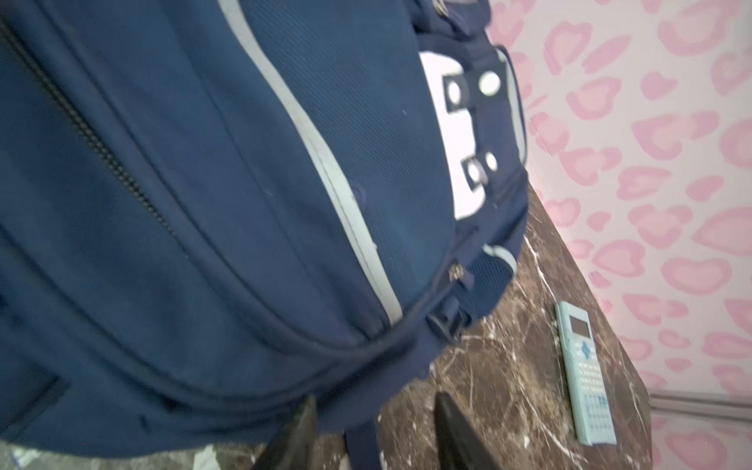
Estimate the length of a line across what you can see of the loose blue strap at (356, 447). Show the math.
Real span ≈ 2.3 cm
Opposite edges: (345, 450), (378, 444)
Apparent span = sqrt((378 - 345)^2 + (450 - 444)^2) = 34 px
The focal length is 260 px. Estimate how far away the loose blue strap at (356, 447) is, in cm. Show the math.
Distance = focal length * real span / apparent span = 260 * 2.3 / 34 = 17.6 cm
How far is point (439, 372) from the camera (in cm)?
23.9
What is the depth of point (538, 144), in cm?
47.9
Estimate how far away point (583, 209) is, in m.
0.480
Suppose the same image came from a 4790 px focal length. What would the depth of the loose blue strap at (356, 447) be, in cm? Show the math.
Distance = focal length * real span / apparent span = 4790 * 2.3 / 34 = 324.0 cm
